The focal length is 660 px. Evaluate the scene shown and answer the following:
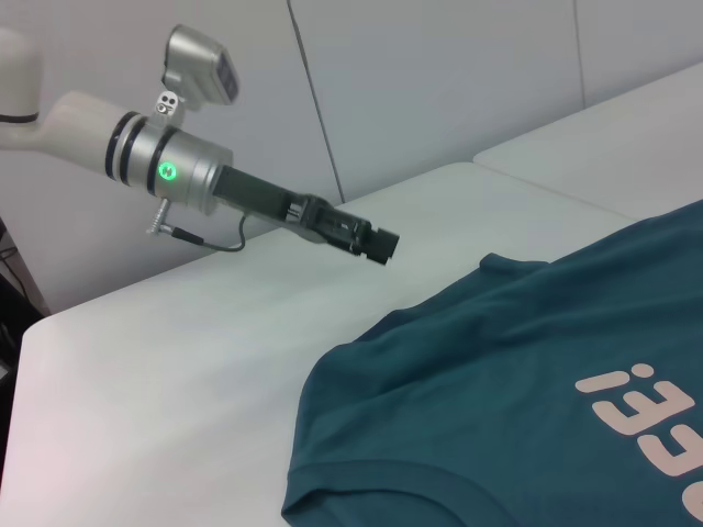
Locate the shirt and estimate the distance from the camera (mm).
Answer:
(494, 374), 467 mm

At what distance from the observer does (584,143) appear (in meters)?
0.835

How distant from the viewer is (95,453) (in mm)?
512

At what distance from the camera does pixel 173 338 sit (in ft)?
2.132

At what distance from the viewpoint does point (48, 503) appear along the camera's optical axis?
473mm

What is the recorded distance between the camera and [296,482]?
0.410 metres

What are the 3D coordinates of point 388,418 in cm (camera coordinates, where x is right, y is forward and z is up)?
(2.0, 45.2, -10.4)

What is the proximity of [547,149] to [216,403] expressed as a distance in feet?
1.769

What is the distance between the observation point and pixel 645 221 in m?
0.605

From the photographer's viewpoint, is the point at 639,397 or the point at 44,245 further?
the point at 44,245

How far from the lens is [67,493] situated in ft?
1.567

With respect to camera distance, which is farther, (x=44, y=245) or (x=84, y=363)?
(x=44, y=245)

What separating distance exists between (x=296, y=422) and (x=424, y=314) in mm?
150

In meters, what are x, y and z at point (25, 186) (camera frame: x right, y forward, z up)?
(-0.369, 0.745, 0.088)

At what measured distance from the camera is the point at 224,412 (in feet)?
1.699

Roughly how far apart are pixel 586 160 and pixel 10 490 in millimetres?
666

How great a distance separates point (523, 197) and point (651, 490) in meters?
0.433
